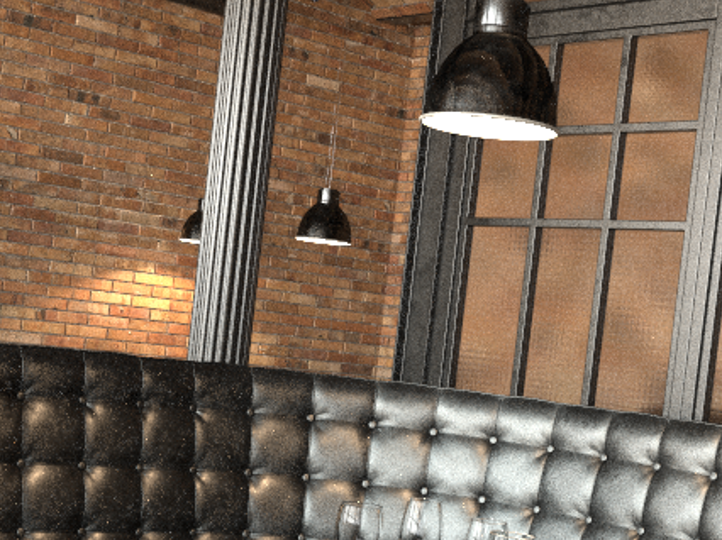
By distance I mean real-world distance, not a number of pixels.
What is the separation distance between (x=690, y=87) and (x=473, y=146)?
2.96 ft

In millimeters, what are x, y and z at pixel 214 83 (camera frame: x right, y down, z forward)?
(-918, -1162, 9581)

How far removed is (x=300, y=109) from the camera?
1002cm

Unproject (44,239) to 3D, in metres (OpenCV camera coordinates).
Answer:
(-1.84, -0.17, 8.85)

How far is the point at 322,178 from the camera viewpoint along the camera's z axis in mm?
10167

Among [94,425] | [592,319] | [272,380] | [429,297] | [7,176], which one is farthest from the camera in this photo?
[7,176]

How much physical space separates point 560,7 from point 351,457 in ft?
5.46

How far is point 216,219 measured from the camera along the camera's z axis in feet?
15.8

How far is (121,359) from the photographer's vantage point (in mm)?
4082

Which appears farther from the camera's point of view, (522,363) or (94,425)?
(522,363)

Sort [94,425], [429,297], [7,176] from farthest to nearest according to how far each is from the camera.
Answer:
1. [7,176]
2. [429,297]
3. [94,425]

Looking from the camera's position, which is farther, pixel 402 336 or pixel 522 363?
pixel 402 336

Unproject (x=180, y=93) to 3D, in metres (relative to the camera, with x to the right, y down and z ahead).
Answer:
(-1.11, -1.08, 9.42)

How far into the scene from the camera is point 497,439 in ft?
14.0

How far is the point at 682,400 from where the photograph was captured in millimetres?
4399

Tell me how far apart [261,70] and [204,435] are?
128cm

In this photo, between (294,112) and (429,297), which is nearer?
(429,297)

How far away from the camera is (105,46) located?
29.8ft

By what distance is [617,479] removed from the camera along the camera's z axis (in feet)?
13.0

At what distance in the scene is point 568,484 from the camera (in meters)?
4.07

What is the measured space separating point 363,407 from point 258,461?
1.14ft

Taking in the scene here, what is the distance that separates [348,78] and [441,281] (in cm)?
521

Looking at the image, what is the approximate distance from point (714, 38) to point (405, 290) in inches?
57.6
